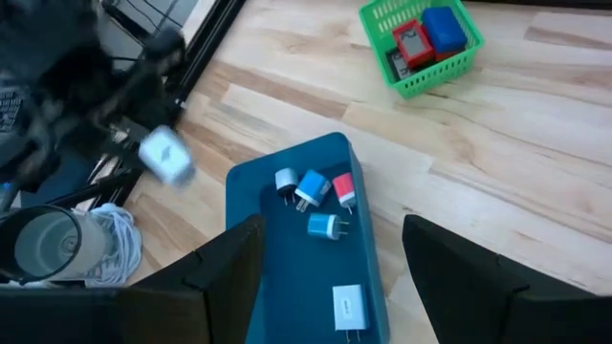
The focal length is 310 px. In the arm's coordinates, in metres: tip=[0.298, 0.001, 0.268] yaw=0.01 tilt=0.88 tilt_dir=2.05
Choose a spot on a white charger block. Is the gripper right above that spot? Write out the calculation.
White charger block: pixel (164, 154)
Where the gripper would land: (440, 277)
Gap right in the image ≈ -0.166 m
Gap up in the image ≈ 0.087 m
Image right, in the arm's axes = (cos(yaw), sin(yaw)) = (cos(0.01), sin(0.01)) = (1.000, 0.010)
Image up, in the arm's axes = (-sin(yaw), cos(yaw)) = (-0.010, 1.000)
Move = gap right · image right + gap up · image up = -0.166 · (1.000, 0.010) + 0.087 · (-0.010, 1.000) = (-0.167, 0.085) m
Target = tip + move = (0.298, 0.001) + (-0.167, 0.085) = (0.131, 0.086) m
Length of the move = √((-0.167)² + 0.085²) = 0.187 m
Lined up (within 0.02 m)? 0.187 ≥ 0.02, so no
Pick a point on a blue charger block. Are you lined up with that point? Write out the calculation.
Blue charger block: pixel (445, 32)
Where the gripper would land: (440, 277)
Gap right in the image ≈ 0.056 m
Gap up in the image ≈ 0.281 m
Image right, in the arm's axes = (cos(yaw), sin(yaw)) = (cos(0.01), sin(0.01)) = (1.000, 0.010)
Image up, in the arm's axes = (-sin(yaw), cos(yaw)) = (-0.010, 1.000)
Move = gap right · image right + gap up · image up = 0.056 · (1.000, 0.010) + 0.281 · (-0.010, 1.000) = (0.053, 0.282) m
Target = tip + move = (0.298, 0.001) + (0.053, 0.282) = (0.351, 0.283) m
Length of the move = √(0.053² + 0.282²) = 0.287 m
Lined up (within 0.02 m)? 0.287 ≥ 0.02, so no
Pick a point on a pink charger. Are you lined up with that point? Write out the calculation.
Pink charger: pixel (342, 182)
Where the gripper would land: (440, 277)
Gap right in the image ≈ -0.095 m
Gap up in the image ≈ 0.117 m
Image right, in the arm's axes = (cos(yaw), sin(yaw)) = (cos(0.01), sin(0.01)) = (1.000, 0.010)
Image up, in the arm's axes = (-sin(yaw), cos(yaw)) = (-0.010, 1.000)
Move = gap right · image right + gap up · image up = -0.095 · (1.000, 0.010) + 0.117 · (-0.010, 1.000) = (-0.096, 0.116) m
Target = tip + move = (0.298, 0.001) + (-0.096, 0.116) = (0.202, 0.117) m
Length of the move = √((-0.096)² + 0.116²) = 0.151 m
Lined up (within 0.02 m)? 0.151 ≥ 0.02, so no
